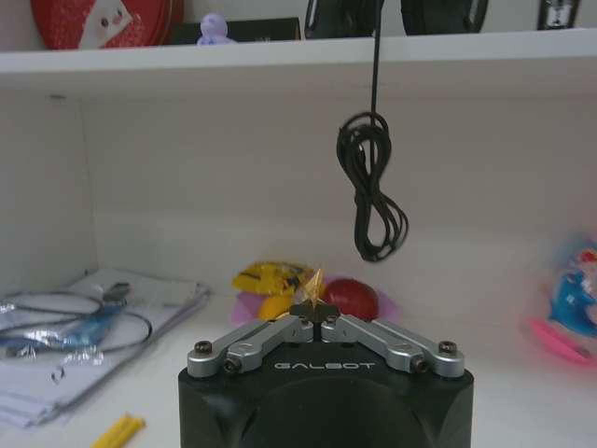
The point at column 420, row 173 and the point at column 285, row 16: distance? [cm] 29.3
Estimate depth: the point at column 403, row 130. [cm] 51.4
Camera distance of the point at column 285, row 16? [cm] 51.2
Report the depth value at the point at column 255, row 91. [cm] 47.6
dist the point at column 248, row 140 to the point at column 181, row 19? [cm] 19.2
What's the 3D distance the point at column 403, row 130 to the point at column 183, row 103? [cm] 34.2
